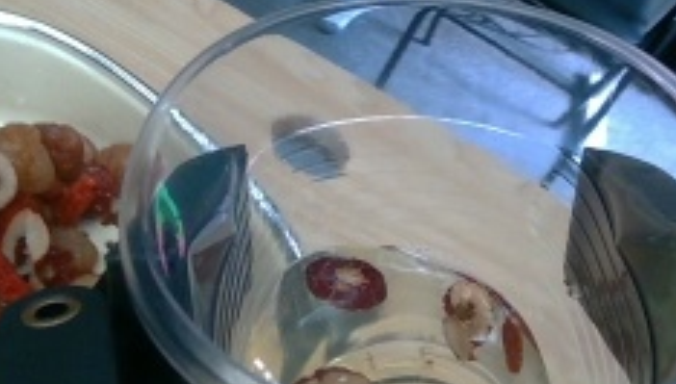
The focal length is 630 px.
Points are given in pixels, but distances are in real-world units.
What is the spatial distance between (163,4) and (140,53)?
5.7cm

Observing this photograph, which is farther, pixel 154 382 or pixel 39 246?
pixel 39 246

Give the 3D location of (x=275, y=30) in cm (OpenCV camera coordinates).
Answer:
(-1.2, -3.1, 11.9)

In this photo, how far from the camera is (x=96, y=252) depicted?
0.160m

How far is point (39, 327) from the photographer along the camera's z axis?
0.066 metres

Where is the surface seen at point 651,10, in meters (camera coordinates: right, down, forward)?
(0.634, -0.368, 1.239)

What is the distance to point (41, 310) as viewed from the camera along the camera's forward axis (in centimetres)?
7.0

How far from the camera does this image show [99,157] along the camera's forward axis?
169 mm

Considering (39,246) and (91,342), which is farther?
(39,246)

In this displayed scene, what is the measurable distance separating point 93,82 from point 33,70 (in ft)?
0.056

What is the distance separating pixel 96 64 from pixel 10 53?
0.023 m

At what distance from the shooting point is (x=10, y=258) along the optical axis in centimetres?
13.7

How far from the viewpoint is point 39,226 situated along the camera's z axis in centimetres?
14.2

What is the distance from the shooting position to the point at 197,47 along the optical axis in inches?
15.59

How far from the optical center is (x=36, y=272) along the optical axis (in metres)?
0.140
